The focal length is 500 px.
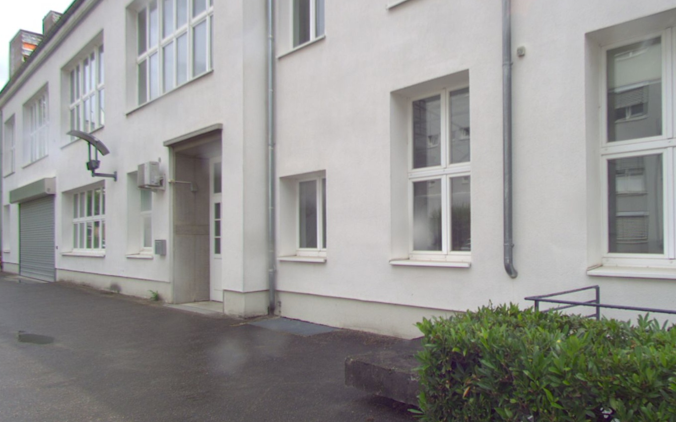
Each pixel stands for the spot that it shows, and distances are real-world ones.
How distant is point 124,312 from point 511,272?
8.59 metres

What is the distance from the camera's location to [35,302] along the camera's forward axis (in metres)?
13.3

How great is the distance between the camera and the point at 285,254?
9091mm

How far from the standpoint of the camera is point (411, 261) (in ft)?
23.4

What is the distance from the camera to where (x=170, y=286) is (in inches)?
444

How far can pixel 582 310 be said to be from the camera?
4.94 metres

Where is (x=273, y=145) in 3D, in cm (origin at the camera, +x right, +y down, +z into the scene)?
(-116, -116, 921)

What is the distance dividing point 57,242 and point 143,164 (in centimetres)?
842

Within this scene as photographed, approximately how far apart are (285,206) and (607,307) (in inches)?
230

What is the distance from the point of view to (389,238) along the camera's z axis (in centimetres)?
698

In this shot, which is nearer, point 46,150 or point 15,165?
point 46,150

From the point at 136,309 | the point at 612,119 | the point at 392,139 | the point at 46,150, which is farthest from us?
the point at 46,150

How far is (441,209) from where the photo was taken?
7.79 metres

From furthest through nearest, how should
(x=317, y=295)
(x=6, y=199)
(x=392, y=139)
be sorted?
(x=6, y=199)
(x=317, y=295)
(x=392, y=139)

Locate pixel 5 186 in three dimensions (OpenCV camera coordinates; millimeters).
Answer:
(-16659, -1176, 26607)

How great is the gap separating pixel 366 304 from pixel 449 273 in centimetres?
160

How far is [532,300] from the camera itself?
17.3 feet

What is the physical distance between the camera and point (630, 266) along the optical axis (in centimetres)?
488

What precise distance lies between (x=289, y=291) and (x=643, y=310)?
578 cm

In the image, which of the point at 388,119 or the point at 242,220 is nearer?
the point at 388,119

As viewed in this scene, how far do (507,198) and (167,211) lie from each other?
26.8 feet

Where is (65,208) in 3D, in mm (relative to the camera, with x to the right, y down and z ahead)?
(-9603, -84, 18485)

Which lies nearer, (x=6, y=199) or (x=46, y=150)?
(x=46, y=150)
